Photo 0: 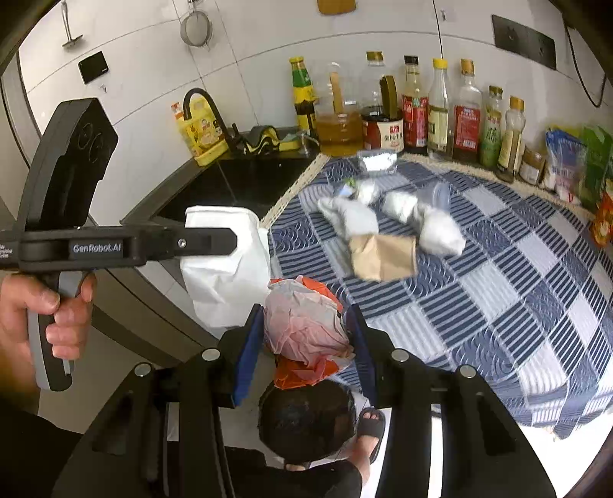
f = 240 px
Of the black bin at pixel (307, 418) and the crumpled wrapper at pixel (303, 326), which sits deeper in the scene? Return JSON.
{"result": "black bin"}
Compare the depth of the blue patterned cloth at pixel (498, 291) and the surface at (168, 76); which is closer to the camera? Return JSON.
{"result": "blue patterned cloth at pixel (498, 291)"}
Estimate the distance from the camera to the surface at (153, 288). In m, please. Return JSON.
{"result_m": 0.738}
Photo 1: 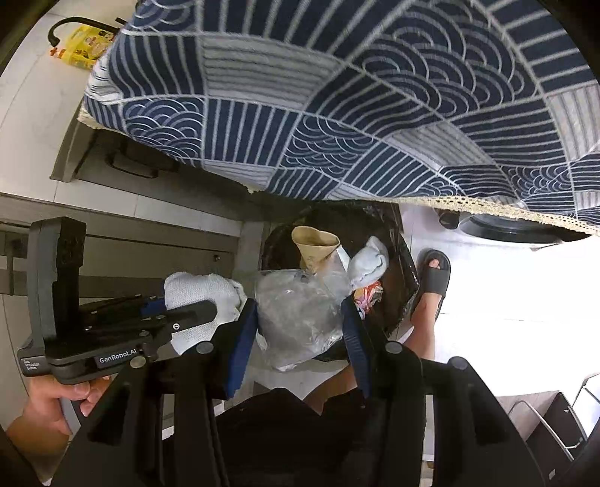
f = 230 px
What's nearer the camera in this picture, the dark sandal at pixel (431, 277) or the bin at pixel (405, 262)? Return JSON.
{"result": "bin"}
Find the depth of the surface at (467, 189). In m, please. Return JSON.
{"result_m": 0.203}
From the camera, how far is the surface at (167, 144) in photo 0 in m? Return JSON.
{"result_m": 0.636}
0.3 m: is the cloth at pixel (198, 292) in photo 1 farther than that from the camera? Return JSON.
{"result": false}
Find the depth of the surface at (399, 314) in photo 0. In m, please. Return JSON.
{"result_m": 0.259}
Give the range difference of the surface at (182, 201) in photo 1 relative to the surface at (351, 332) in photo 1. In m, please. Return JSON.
{"result_m": 0.670}
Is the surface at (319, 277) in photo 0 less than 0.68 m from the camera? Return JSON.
{"result": true}
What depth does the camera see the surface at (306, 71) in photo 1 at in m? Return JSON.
{"result_m": 0.099}
